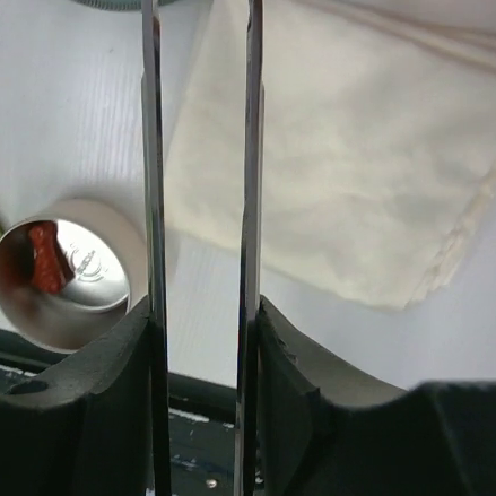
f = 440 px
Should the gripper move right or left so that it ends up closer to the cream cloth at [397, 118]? right
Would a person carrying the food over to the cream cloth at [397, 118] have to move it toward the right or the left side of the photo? right
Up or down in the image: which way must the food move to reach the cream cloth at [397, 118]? up
